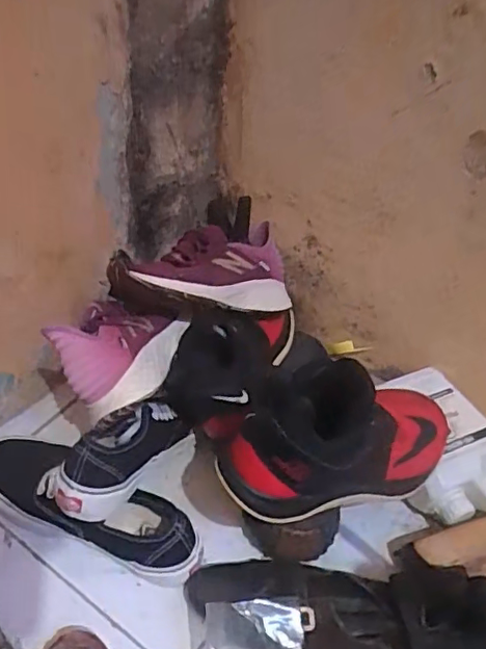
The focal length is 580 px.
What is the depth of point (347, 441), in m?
0.502
